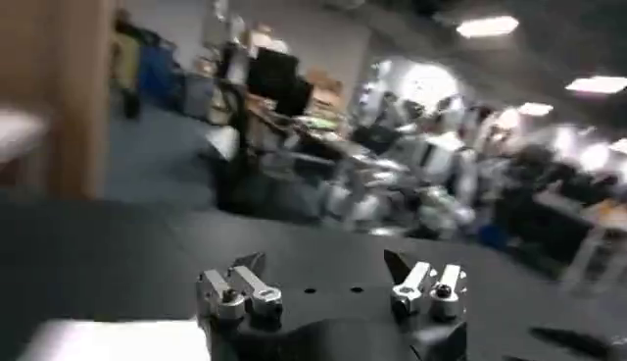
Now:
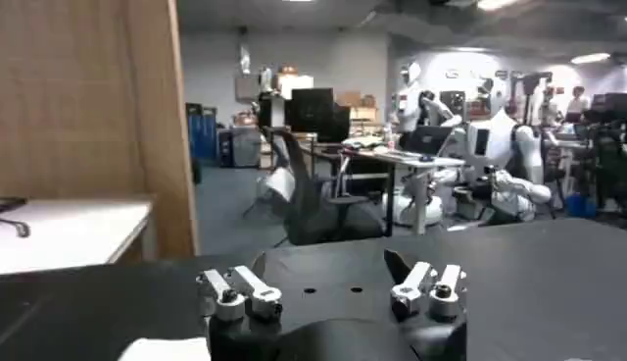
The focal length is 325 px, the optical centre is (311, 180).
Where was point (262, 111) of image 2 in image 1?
[223, 62]
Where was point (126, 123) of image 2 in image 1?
[40, 16]
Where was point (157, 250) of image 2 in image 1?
[45, 178]
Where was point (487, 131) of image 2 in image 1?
[433, 147]
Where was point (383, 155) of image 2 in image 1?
[332, 142]
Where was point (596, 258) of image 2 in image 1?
[494, 292]
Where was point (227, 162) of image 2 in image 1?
[176, 106]
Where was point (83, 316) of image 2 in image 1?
out of view
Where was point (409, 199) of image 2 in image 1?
[347, 192]
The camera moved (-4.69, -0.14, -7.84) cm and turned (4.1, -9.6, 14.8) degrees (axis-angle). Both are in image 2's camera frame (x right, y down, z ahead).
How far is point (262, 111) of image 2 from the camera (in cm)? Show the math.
Match in image 1: (223, 62)
Lens distortion: small
Without the rotation = (223, 62) rotated by (-4.1, 9.6, -14.8) degrees = (258, 109)
Parallax in x = 258 − 262 = -4 px, too small to triangulate
Estimated depth ≈ 338.7 cm
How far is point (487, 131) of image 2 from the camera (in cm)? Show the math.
Match in image 1: (433, 147)
Lens distortion: small
Without the rotation = (433, 147) rotated by (-4.1, 9.6, -14.8) degrees = (487, 129)
Parallax in y = 129 − 131 = -2 px, too small to triangulate
Estimated depth ≈ 195.8 cm
